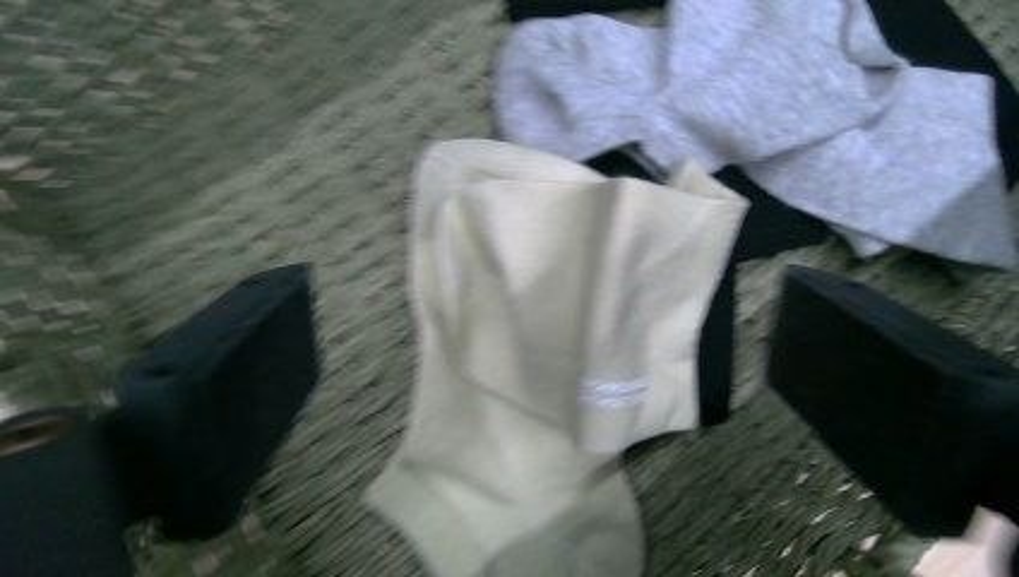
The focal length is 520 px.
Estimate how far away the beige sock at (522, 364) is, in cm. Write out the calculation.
Actual size ~ 9.7 cm
Edges: (418, 348), (696, 391)
Apparent size = sqrt((696 - 418)**2 + (391 - 348)**2) = 281 px
Distance from the camera = focal length * actual size / apparent size = 520 * 9.7 / 281 = 18.0 cm
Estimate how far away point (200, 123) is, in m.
0.201
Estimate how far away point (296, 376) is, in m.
0.086
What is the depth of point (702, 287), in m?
0.164
